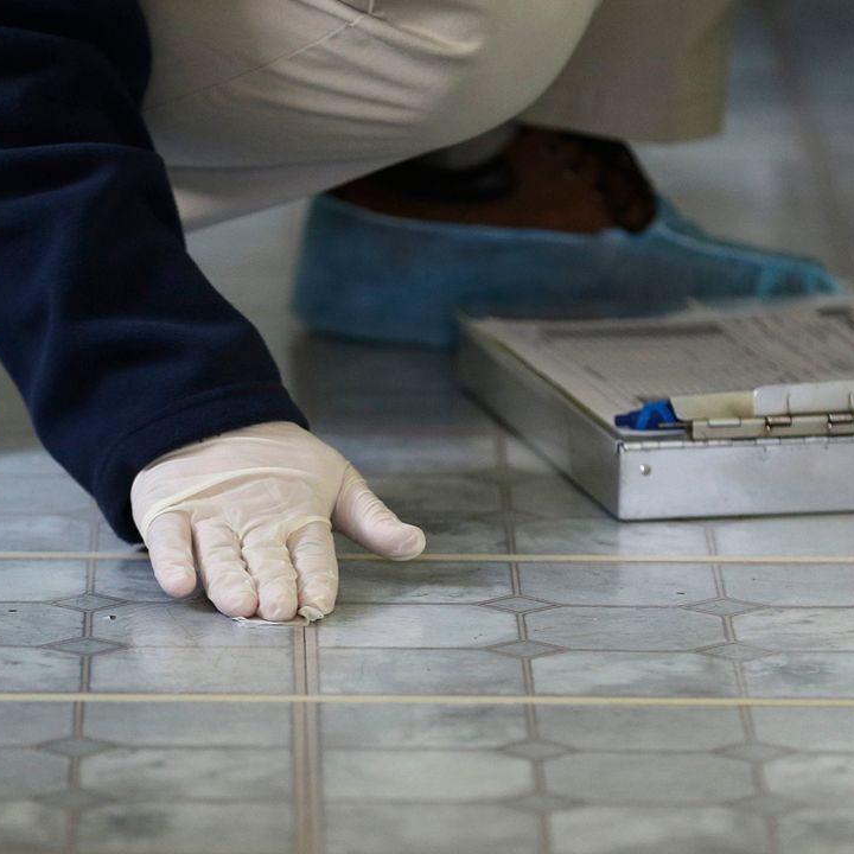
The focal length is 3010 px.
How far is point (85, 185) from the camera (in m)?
1.355
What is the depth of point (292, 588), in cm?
132.5
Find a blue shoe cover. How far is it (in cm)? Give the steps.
Pixel: (517, 274)
Opposite edges: (299, 274), (823, 269)
Apparent span = sqrt((823 - 299)^2 + (274 - 269)^2) = 524 px
Actual span: about 29.9 cm
Distance from the camera = focal length * actual span / apparent span = 3010 * 29.9 / 524 = 171.8 cm
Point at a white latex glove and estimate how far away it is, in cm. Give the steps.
Pixel: (261, 522)
Opposite edges: (134, 512), (422, 534)
Apparent span = sqrt((422 - 134)^2 + (534 - 512)^2) = 289 px
Actual span: about 13.0 cm
Distance from the camera = focal length * actual span / apparent span = 3010 * 13.0 / 289 = 135.4 cm
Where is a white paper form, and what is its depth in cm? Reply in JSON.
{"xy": [733, 350], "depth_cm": 158.2}
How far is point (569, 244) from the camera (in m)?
1.713
